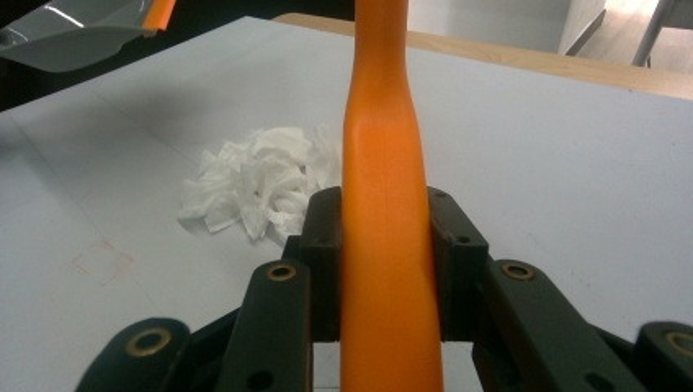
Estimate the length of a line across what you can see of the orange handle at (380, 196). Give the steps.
Physical span ≈ 2.1 cm
Edge pixels: (343, 197), (424, 195)
Span in the image = √((424 − 343)² + (197 − 195)²) = 81 px
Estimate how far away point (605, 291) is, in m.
0.186
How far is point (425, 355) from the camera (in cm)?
7.3
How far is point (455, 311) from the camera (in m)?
0.078
